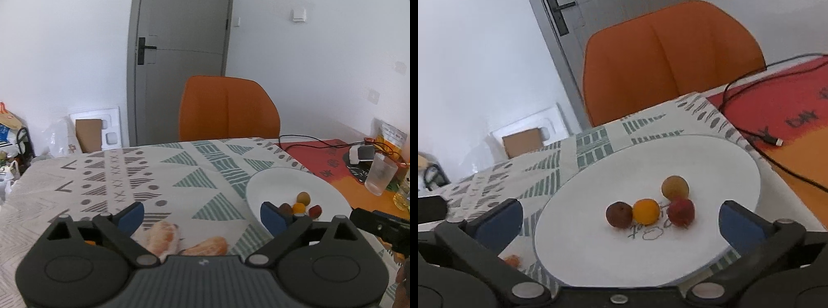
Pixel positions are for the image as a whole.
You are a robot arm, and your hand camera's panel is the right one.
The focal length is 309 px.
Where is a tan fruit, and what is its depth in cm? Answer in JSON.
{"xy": [675, 186], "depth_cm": 28.5}
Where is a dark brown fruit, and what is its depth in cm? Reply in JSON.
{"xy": [619, 213], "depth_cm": 28.0}
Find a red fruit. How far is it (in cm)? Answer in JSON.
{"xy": [681, 211], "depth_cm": 25.0}
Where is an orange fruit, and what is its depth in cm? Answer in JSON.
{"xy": [646, 210], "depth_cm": 26.8}
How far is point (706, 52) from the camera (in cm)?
78.6
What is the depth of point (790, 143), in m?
0.319
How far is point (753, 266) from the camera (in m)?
0.064
